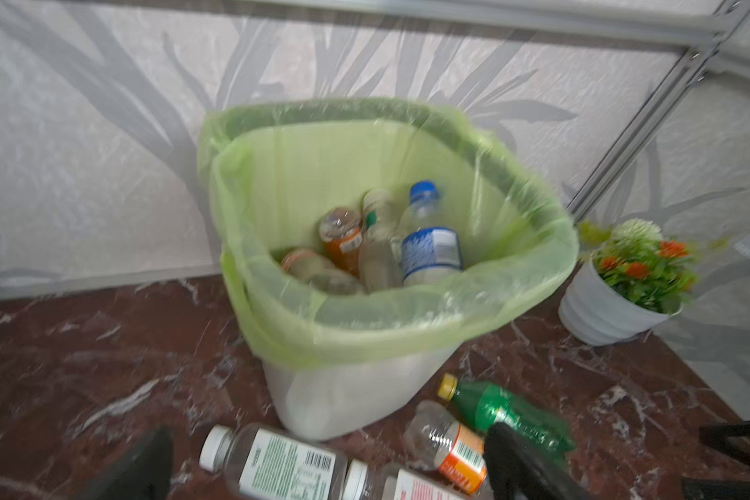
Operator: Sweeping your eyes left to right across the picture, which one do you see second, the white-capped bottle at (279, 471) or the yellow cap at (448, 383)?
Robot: The yellow cap
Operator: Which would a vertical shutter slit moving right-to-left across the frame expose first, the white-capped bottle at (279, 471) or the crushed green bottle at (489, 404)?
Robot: The crushed green bottle
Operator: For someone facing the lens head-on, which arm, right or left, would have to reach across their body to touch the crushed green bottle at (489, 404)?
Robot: Right
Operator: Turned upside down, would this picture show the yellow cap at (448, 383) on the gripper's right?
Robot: No
